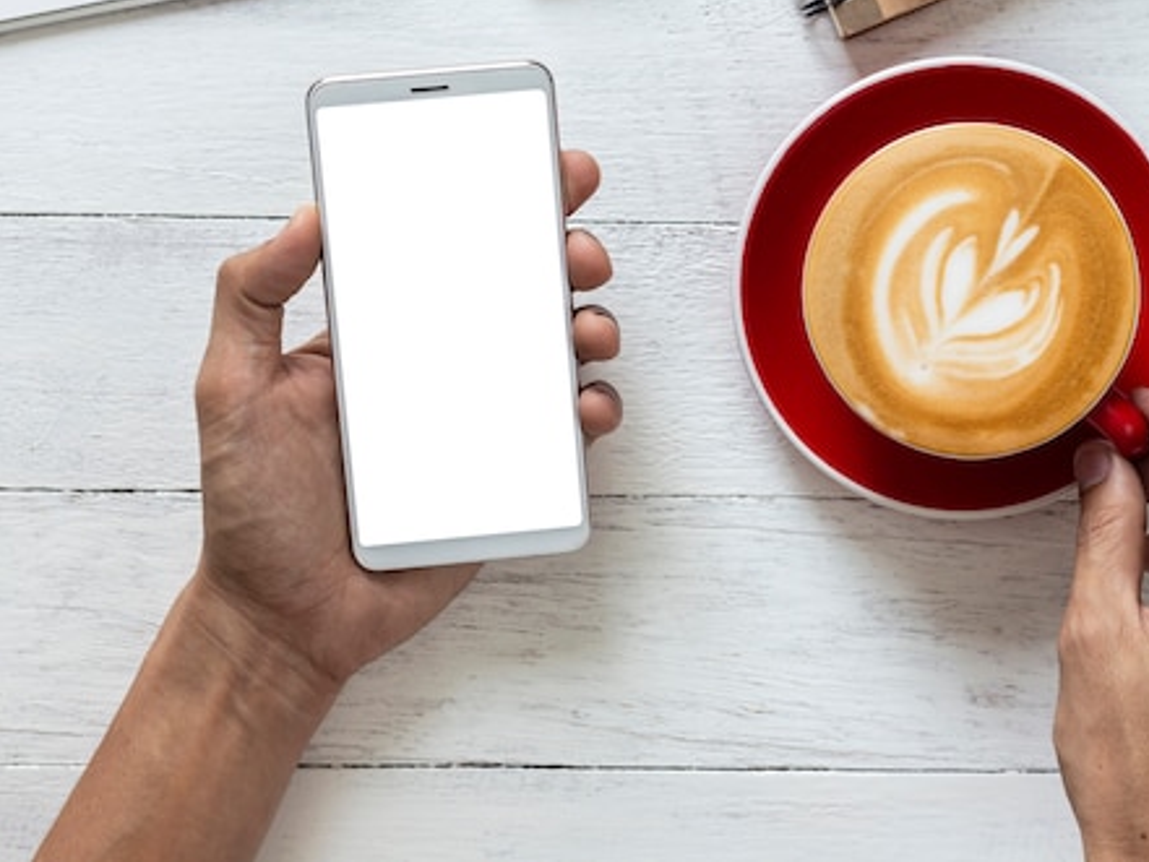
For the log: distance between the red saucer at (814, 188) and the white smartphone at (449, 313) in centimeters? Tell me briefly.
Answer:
Between the red saucer at (814, 188) and the white smartphone at (449, 313), the distance is 12.6 centimetres.
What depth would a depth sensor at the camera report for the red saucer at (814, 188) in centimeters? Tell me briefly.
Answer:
The camera is separated from the red saucer at (814, 188) by 77.5 centimetres.
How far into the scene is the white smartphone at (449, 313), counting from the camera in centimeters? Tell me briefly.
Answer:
The camera sees the white smartphone at (449, 313) at a depth of 75.2 centimetres.
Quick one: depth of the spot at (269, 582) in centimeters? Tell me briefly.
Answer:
The z-distance from the camera to the spot at (269, 582) is 76.2 centimetres.
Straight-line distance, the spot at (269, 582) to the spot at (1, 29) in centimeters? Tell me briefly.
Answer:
The distance from the spot at (269, 582) to the spot at (1, 29) is 20.3 centimetres.
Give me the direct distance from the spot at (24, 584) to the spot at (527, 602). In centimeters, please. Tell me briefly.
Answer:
Measured in 3D, the distance from the spot at (24, 584) to the spot at (527, 602) is 17.1 centimetres.
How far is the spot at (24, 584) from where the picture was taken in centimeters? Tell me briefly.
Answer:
From the viewpoint of this photo, the spot at (24, 584) is 80.3 centimetres away.
